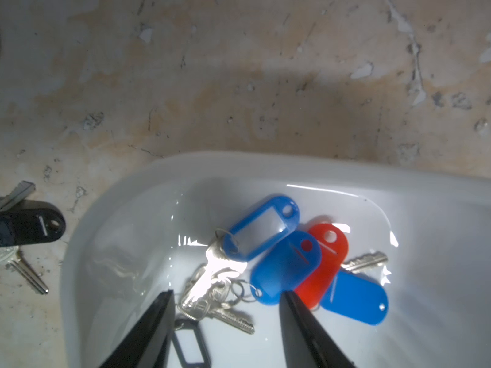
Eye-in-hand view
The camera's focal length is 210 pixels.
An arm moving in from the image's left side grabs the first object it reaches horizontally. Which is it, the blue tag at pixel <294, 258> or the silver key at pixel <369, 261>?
The blue tag
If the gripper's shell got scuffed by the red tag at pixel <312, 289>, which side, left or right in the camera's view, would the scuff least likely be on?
Left
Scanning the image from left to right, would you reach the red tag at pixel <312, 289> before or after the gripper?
After
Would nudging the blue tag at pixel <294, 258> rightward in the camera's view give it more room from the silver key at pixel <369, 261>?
No
